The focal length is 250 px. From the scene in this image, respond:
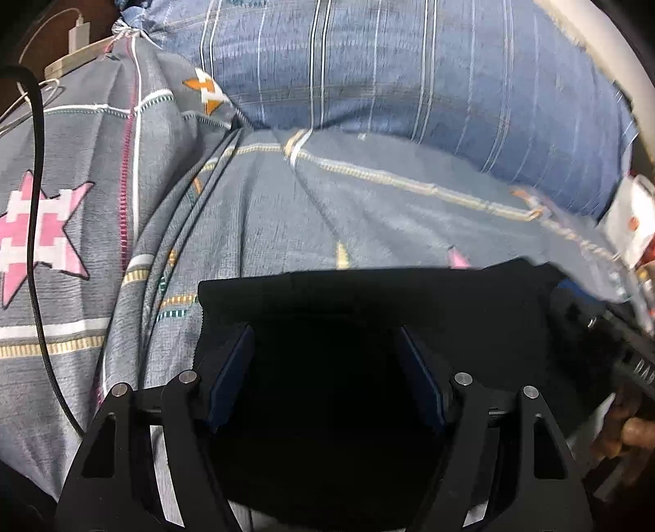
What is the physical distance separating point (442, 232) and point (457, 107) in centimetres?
25.9

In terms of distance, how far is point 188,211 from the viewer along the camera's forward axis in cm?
17.8

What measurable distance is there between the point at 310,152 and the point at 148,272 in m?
0.205

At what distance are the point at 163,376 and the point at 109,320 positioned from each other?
48mm

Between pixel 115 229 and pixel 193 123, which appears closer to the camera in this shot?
pixel 115 229

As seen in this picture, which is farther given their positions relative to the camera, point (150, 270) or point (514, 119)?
point (514, 119)

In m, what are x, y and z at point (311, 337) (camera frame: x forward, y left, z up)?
(0.121, 0.006, -0.034)

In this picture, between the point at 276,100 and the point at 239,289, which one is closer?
the point at 239,289

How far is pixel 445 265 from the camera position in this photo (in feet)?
0.562

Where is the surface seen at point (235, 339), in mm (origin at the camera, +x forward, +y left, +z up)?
(93, 35, -28)

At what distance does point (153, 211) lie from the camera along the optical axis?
15.5 cm

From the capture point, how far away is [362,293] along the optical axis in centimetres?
13.3

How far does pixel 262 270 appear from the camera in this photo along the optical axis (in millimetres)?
159

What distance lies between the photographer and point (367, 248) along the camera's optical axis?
0.174m

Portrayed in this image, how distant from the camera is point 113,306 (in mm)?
112

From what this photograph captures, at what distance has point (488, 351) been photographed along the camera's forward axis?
11.9cm

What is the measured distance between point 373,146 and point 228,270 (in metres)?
0.248
